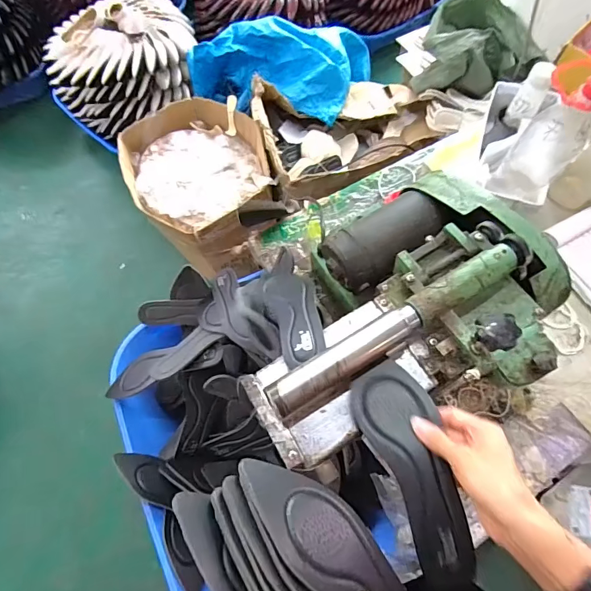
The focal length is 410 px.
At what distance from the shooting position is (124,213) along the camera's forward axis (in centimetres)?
161.8

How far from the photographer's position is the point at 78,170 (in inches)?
67.42

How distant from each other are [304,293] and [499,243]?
24.7 cm

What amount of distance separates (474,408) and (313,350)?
33.1 cm

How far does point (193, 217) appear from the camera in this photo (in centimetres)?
116.6

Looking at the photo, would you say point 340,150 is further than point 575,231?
Yes

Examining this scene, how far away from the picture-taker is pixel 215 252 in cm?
118.6

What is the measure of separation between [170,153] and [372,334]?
1038 mm

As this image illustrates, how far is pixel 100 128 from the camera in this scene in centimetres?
154.2

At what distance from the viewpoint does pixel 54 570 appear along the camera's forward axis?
118.9 cm

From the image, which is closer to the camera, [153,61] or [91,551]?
[91,551]

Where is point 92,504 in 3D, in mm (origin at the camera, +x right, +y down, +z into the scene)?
(-614, 632, 1241)

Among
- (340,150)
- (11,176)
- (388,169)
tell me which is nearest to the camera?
(388,169)

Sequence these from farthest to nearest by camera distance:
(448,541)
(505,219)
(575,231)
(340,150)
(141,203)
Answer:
(340,150) > (141,203) > (575,231) > (505,219) > (448,541)

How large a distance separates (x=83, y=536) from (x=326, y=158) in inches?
52.71

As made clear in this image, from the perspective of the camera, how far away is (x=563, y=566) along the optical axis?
0.30 meters

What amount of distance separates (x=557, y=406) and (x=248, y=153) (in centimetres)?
107.5

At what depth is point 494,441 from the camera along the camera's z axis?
0.37 m

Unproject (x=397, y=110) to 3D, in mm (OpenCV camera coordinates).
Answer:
(343, -624, 1391)

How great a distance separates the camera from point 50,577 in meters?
1.19

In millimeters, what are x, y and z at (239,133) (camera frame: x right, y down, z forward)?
(-179, -520, 1322)

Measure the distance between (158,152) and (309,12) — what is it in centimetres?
83.3

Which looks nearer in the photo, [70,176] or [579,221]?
[579,221]
